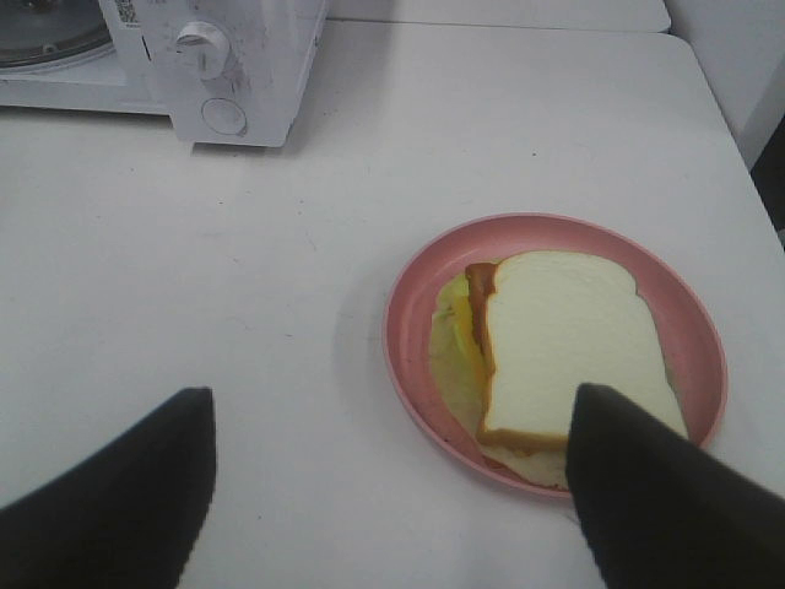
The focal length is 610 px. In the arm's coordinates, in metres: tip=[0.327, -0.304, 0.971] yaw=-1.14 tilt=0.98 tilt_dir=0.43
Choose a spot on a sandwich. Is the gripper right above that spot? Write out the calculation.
Sandwich: pixel (558, 345)
Spot straight below the gripper: below the image
Gap right in the image ~ 0.104 m
Gap up in the image ~ 0.127 m
Image right, in the arm's axes = (cos(yaw), sin(yaw)) = (cos(-1.14), sin(-1.14)) = (0.418, -0.909)
Image up, in the arm's axes = (-sin(yaw), cos(yaw)) = (0.909, 0.418)
Move = gap right * image right + gap up * image up = 0.104 * (0.418, -0.909) + 0.127 * (0.909, 0.418) = (0.159, -0.041) m
Goal = tip + move = (0.327, -0.304) + (0.159, -0.041) = (0.486, -0.345) m
Distance to move = sqrt(0.159**2 + (-0.041)**2) = 0.164 m
Lined up (within 0.02 m)? 0.164 >= 0.02, so no
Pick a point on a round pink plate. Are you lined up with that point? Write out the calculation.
Round pink plate: pixel (417, 308)
Spot straight below the gripper: below the image
Gap right in the image ~ 0.027 m
Gap up in the image ~ 0.180 m
Image right, in the arm's axes = (cos(yaw), sin(yaw)) = (cos(-1.14), sin(-1.14)) = (0.418, -0.909)
Image up, in the arm's axes = (-sin(yaw), cos(yaw)) = (0.909, 0.418)
Move = gap right * image right + gap up * image up = 0.027 * (0.418, -0.909) + 0.180 * (0.909, 0.418) = (0.175, 0.051) m
Goal = tip + move = (0.327, -0.304) + (0.175, 0.051) = (0.502, -0.253) m
Distance to move = sqrt(0.175**2 + 0.051**2) = 0.182 m
Lined up (within 0.02 m)? 0.182 >= 0.02, so no
